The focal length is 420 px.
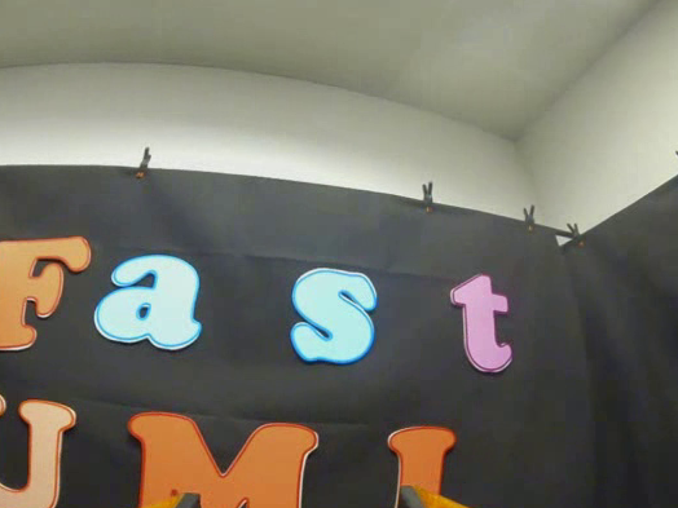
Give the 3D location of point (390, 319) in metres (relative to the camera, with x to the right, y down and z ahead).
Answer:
(0.085, 0.121, 0.658)

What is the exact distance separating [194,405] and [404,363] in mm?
336

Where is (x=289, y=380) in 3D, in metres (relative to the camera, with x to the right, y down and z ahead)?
(-0.074, 0.217, 0.588)

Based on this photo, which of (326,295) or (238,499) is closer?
(238,499)

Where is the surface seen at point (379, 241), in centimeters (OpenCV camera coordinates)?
(7.4, -2.8, 74.1)

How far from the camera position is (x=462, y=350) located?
65.4 centimetres

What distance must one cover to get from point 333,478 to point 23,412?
0.506 meters

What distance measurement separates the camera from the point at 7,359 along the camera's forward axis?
1.604 feet

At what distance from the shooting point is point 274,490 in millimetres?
493

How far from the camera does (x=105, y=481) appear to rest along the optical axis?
45.1 centimetres

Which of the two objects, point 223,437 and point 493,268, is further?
point 493,268

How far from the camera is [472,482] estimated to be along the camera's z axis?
0.529 m

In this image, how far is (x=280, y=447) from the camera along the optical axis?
52.9cm

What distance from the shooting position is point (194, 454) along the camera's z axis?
1.621 feet

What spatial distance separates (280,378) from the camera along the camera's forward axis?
58.9 centimetres

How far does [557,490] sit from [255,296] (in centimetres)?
63.5

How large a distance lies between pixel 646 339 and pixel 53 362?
3.425 feet

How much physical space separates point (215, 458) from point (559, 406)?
0.587 metres

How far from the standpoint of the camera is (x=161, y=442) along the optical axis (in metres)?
0.490

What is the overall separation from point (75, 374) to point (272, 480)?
1.187 feet
